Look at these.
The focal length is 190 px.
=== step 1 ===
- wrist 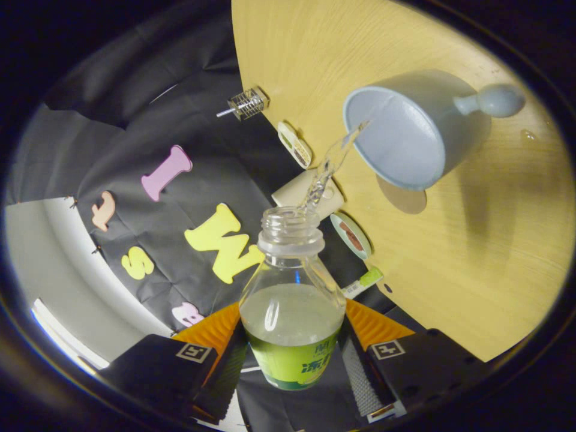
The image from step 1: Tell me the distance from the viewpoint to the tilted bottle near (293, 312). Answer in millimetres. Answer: 84 mm
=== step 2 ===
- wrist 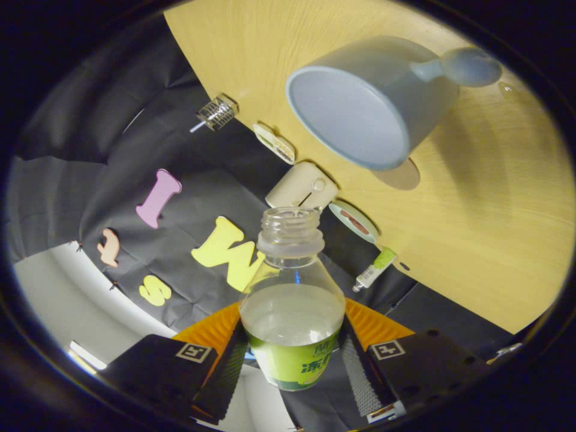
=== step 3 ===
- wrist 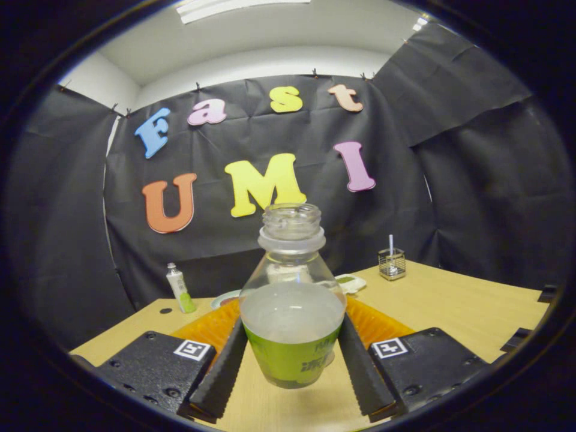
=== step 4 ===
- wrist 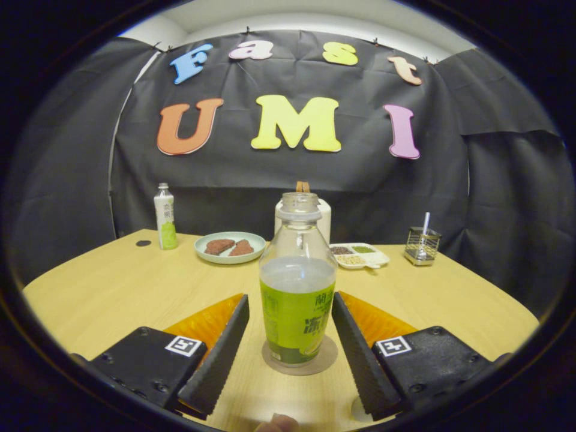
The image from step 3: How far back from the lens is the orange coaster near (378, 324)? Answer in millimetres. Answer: 84 mm
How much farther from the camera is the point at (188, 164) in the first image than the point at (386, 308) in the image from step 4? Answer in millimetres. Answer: 474 mm
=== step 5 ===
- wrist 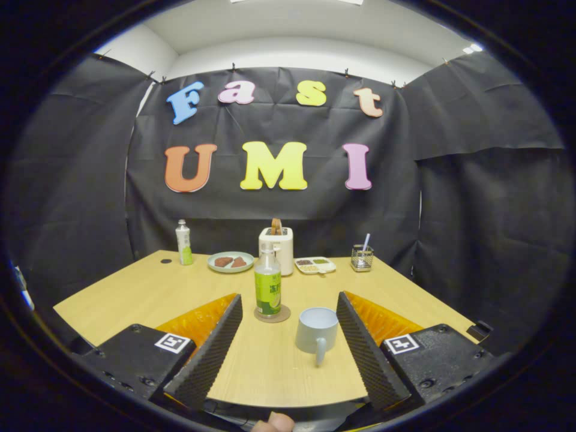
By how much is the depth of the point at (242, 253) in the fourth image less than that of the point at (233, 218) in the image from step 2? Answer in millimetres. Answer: 299 mm
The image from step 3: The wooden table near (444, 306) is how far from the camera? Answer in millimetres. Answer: 292 mm
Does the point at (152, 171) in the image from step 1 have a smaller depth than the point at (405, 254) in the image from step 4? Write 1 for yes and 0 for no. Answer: 0
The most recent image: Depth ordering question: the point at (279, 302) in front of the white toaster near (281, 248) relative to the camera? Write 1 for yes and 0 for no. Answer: 1
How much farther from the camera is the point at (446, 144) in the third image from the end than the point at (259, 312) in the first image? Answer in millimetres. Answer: 596 mm
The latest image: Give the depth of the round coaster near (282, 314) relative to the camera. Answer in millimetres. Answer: 422 mm
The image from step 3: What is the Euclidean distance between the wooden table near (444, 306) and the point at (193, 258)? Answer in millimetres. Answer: 957 mm
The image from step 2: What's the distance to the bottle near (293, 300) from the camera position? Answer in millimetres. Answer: 86 mm
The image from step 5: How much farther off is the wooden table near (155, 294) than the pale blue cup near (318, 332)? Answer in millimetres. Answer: 165 mm
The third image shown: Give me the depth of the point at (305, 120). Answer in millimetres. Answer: 937 mm
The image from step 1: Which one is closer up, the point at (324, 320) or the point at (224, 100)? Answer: the point at (324, 320)
